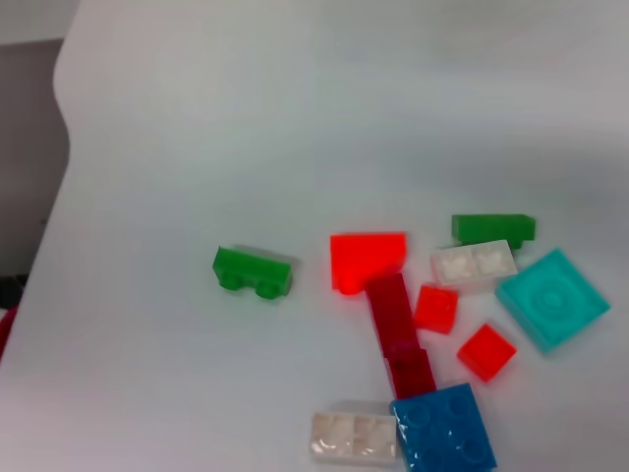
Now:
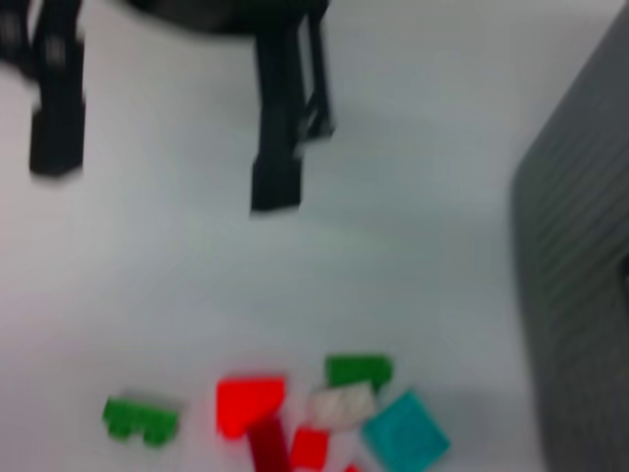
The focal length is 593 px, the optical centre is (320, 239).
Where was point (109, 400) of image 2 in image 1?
[220, 248]
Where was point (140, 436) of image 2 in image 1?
[252, 289]
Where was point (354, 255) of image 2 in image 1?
[486, 104]
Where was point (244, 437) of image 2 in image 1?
[362, 293]
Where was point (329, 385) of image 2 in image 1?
[458, 245]
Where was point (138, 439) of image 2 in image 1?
[250, 292]
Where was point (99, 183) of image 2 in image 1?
[204, 42]
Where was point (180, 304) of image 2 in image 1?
[290, 161]
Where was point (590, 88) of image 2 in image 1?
out of view
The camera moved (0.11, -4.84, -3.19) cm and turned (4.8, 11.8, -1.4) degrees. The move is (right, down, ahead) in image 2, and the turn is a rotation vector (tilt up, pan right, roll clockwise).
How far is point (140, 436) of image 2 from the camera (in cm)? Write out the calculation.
Same point in image 1: (252, 289)
Lens distortion: small
Without the rotation = (252, 289) rotated by (-4.8, -11.8, 1.4) degrees = (120, 340)
Shift in y = 340 - 436 = -96 px
Pixels from centre = 340 - 239 = 101 px
Depth = (focal length * move down - pixels from centre * move ahead) / shift = (593 * (-4.84) - 101 * (-3.19)) / (-96) = (-2870.12 - (-322.19)) / (-96) = -2547.93 / (-96) = 26.5 cm
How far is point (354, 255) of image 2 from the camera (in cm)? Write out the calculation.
Same point in image 1: (486, 104)
Lens distortion: small
Without the rotation = (486, 104) rotated by (-4.8, -11.8, 1.4) degrees = (361, 162)
Shift in y = 162 - 255 = -93 px
Pixels from centre = 162 - 239 = -77 px
Depth = (focal length * move down - pixels from centre * move ahead) / shift = (593 * (-4.84) - (-77) * (-3.19)) / (-93) = (-2870.12 - 245.63) / (-93) = -3115.75 / (-93) = 33.5 cm
